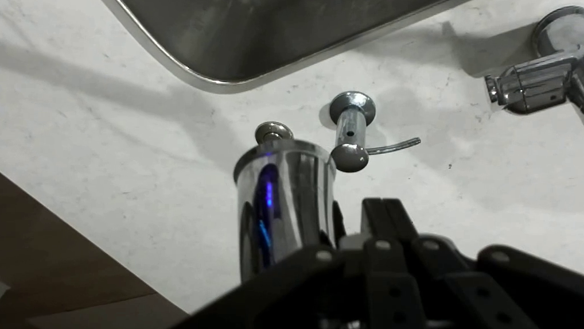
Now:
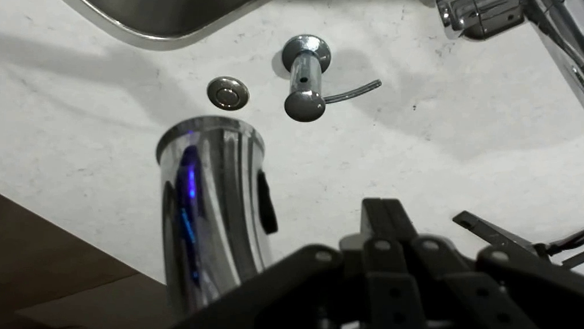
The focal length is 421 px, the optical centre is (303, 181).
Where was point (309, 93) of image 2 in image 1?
[354, 147]
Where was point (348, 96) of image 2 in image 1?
[388, 149]
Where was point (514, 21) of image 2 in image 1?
[556, 101]
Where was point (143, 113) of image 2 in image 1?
[193, 147]
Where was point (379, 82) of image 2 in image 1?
[419, 140]
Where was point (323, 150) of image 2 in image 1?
[357, 197]
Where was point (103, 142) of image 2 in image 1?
[151, 169]
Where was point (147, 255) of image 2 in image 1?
[172, 280]
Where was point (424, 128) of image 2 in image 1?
[458, 186]
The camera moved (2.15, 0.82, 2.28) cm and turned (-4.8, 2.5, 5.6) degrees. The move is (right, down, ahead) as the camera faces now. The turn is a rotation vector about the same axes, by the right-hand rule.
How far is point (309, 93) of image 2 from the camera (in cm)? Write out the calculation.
In image 1: (354, 147)
Lens distortion: small
Without the rotation = (354, 147) rotated by (4.8, -2.5, -5.6) degrees = (331, 107)
Shift in x = 331 - 309 = 22 px
Pixels from centre = 331 - 303 = 28 px
Depth = (focal length * move right - pixels from centre * move ahead) / shift = (421 * 2.15 - 28 * 2.28) / 22 = (905.15 - 63.84) / 22 = 841.31 / 22 = 38.2 cm
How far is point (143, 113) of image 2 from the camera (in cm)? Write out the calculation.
In image 1: (193, 147)
Lens distortion: small
Without the rotation = (193, 147) rotated by (4.8, -2.5, -5.6) degrees = (167, 123)
Shift in x = 167 - 143 = 24 px
Pixels from centre = 167 - 303 = -136 px
Depth = (focal length * move right - pixels from centre * move ahead) / shift = (421 * 2.15 - (-136) * 2.28) / 24 = (905.15 - (-310.08)) / 24 = 1215.23 / 24 = 50.6 cm
